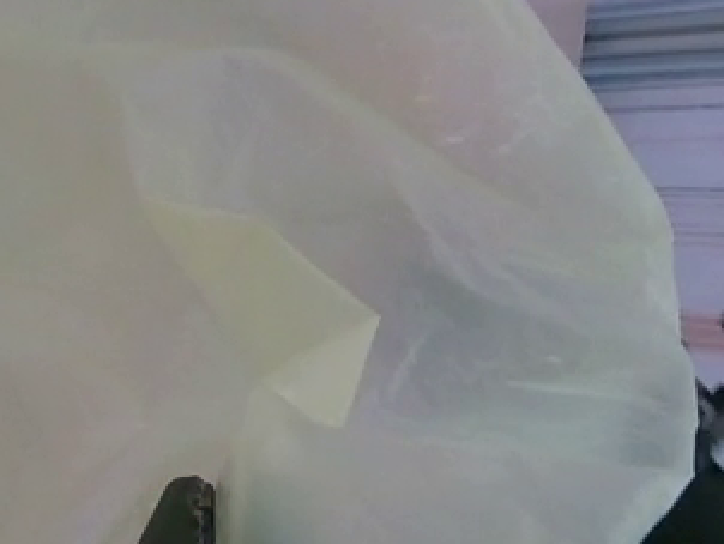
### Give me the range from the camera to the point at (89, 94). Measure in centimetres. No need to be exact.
It's roughly 34 cm from the lens.

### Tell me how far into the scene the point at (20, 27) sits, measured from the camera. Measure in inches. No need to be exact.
The depth is 12 in.

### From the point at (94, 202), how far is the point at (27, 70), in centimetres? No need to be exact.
They're about 6 cm apart.

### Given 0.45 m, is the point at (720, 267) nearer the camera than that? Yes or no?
no

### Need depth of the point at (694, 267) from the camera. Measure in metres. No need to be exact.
Depth: 0.81 m.

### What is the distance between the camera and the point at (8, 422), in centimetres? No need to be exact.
Its depth is about 30 cm.

